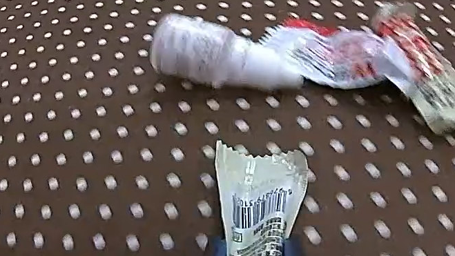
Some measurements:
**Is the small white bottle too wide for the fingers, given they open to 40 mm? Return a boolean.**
false

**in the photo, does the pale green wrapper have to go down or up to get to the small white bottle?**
up

